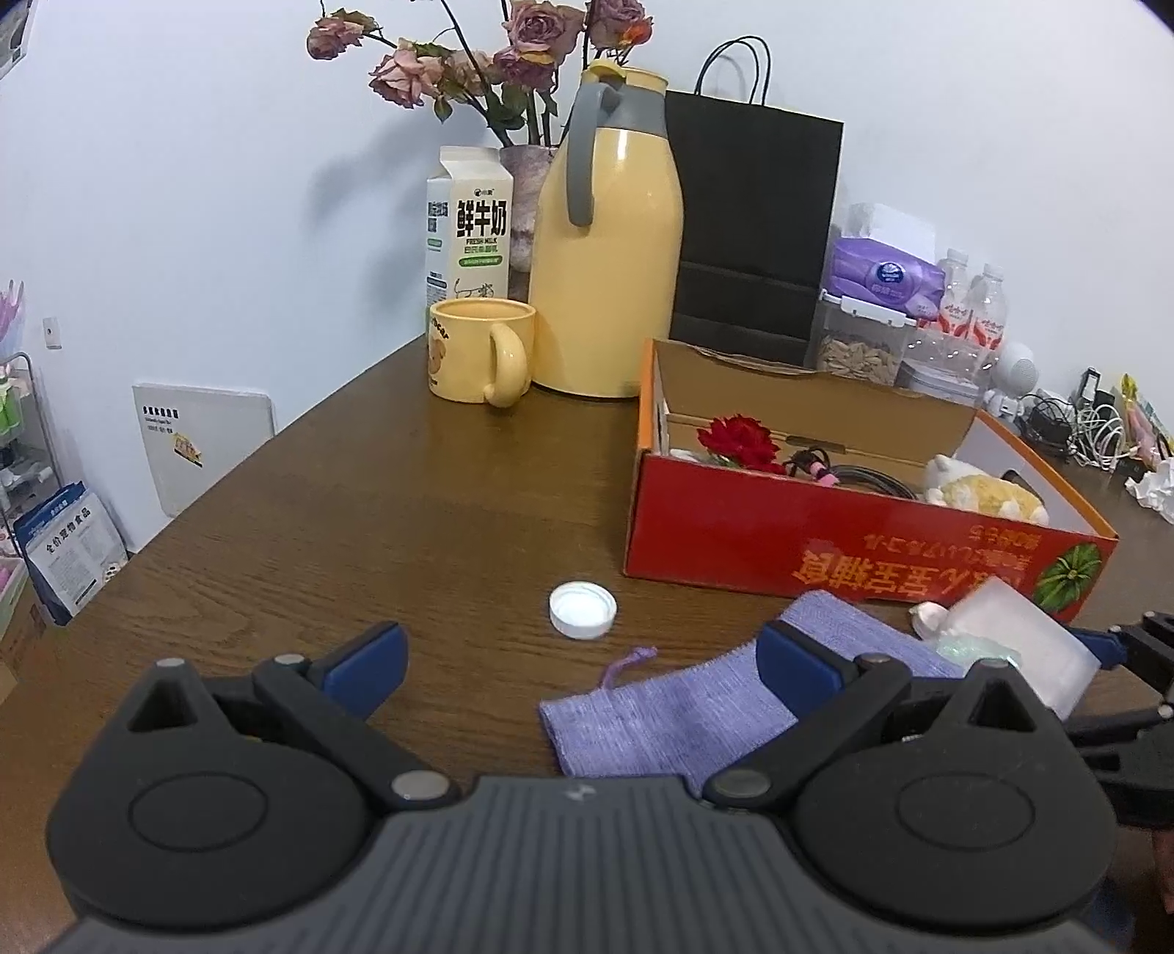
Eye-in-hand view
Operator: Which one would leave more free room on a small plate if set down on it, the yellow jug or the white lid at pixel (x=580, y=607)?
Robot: the white lid
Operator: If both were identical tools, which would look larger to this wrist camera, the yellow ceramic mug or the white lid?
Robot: the white lid
